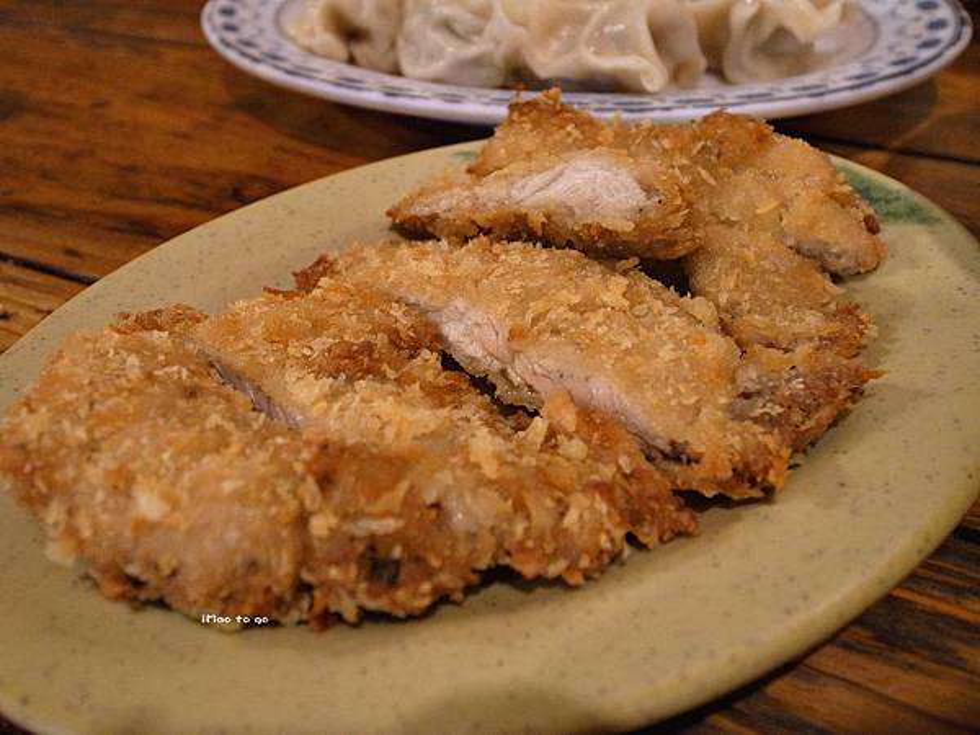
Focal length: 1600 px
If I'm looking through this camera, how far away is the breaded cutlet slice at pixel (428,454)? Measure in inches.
11.8
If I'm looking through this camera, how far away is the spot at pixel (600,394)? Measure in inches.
12.8
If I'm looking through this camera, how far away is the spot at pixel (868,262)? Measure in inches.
14.7
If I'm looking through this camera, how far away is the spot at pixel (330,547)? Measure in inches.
11.2
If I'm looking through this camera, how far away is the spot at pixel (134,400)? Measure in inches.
12.3
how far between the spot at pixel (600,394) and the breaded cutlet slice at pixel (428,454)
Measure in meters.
0.044
